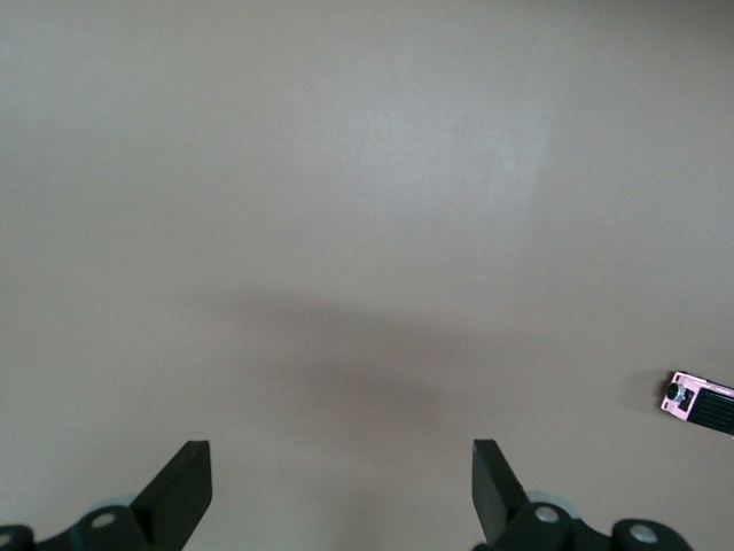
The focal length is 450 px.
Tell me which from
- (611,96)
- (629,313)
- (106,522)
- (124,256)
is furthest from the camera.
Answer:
(124,256)

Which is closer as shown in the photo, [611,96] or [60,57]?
[611,96]

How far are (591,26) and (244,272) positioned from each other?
492mm

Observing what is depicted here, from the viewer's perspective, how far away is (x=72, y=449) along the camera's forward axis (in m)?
0.61

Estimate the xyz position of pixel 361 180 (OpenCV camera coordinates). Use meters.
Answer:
(-0.011, -0.119, 0.532)

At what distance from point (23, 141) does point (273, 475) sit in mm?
534

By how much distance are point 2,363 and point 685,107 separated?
91.2cm

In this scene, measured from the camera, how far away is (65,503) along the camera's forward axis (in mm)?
622

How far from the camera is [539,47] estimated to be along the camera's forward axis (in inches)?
19.59

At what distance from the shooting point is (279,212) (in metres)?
0.55

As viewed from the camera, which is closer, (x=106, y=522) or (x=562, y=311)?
(x=106, y=522)

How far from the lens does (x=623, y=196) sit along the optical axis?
0.51 meters

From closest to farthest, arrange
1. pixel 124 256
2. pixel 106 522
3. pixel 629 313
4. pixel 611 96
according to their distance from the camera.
pixel 106 522 < pixel 611 96 < pixel 629 313 < pixel 124 256

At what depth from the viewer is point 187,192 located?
54.9 cm

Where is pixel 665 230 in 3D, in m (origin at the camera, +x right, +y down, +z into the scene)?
(0.345, -0.059, 0.515)

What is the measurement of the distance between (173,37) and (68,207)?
0.25 m

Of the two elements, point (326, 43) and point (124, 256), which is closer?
point (326, 43)

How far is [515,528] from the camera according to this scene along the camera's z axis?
101mm

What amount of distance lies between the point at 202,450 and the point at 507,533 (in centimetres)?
9.7

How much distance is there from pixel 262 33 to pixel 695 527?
0.81 m

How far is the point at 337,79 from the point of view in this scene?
51.8 cm

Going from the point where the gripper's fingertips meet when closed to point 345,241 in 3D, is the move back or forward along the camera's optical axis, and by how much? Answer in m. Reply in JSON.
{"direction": "forward", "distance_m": 0.379}

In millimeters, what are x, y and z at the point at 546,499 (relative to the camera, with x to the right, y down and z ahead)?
(226, 282, 567)

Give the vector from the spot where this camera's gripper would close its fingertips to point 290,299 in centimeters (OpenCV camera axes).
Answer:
(-9.0, -3.9, 39.4)

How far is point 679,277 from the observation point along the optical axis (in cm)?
52.2

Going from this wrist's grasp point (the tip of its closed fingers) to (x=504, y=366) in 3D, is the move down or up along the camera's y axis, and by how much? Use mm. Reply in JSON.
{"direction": "down", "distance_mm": 45}

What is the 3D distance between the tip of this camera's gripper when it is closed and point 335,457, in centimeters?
45.4
